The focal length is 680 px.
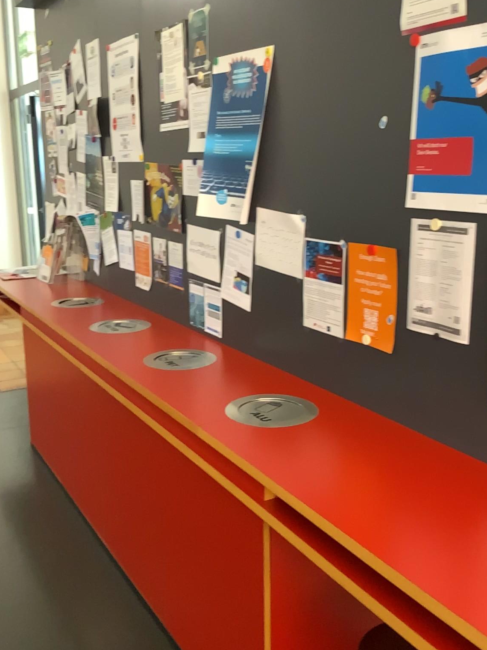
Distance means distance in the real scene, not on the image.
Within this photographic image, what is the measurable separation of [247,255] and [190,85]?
81cm

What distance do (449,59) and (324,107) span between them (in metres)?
0.49

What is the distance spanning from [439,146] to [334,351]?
73 cm

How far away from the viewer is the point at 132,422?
2.39 metres

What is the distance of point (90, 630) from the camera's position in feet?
7.94

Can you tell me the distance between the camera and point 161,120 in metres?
3.03

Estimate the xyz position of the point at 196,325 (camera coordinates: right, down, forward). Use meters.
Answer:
(-0.20, 0.00, 2.95)

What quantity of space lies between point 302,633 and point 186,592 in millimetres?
447

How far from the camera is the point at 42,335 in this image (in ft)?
10.7

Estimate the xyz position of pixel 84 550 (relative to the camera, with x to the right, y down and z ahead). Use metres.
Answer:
(-0.67, 0.95, 2.90)

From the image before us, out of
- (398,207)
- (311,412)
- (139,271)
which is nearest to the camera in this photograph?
(398,207)

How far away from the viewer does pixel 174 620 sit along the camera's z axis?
229 cm

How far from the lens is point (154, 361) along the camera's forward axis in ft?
8.29

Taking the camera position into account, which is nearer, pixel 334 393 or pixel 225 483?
pixel 225 483

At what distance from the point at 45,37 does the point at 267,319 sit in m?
2.93

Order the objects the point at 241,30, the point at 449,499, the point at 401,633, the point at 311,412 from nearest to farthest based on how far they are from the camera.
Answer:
the point at 401,633 < the point at 449,499 < the point at 311,412 < the point at 241,30

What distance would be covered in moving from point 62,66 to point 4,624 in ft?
10.4

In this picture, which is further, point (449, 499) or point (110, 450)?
point (110, 450)

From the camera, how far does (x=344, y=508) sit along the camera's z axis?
1.48m

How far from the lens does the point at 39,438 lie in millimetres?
3700

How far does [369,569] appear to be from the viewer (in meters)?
1.34

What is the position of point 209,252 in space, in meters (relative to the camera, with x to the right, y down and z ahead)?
(-0.14, -0.30, 2.78)
